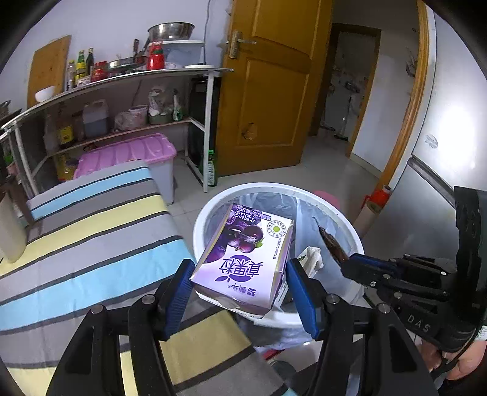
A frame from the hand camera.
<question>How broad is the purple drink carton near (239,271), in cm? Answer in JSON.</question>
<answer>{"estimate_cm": 5.1}</answer>
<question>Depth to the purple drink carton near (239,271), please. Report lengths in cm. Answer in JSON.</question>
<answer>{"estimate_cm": 10.9}</answer>
